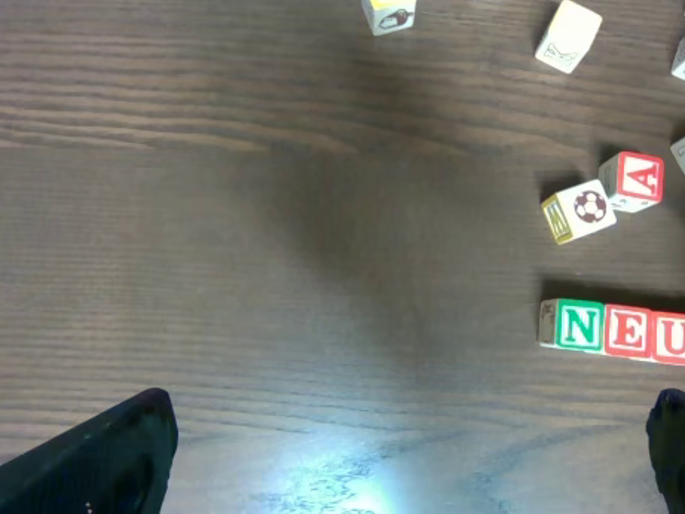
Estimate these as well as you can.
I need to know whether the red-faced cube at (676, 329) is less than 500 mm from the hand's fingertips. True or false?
True.
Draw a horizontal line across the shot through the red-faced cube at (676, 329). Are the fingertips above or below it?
Below.
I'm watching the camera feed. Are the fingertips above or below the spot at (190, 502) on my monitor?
Above.
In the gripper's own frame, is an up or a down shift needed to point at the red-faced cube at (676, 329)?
Down.
